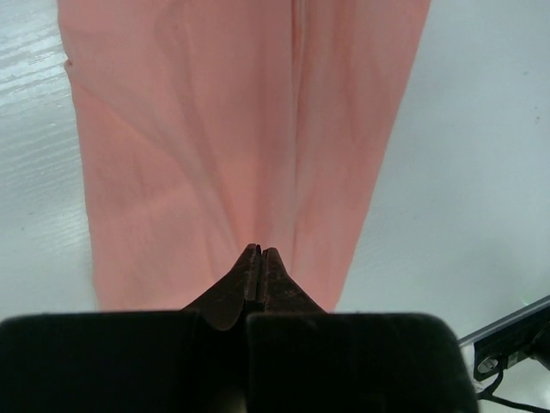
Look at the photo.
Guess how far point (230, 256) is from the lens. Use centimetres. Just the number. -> 24.0
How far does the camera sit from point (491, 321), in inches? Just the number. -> 15.3
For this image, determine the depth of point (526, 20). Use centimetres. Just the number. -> 22.6
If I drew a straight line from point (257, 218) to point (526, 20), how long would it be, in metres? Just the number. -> 0.227
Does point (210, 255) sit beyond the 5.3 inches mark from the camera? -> Yes
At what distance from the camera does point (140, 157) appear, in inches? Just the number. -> 7.6
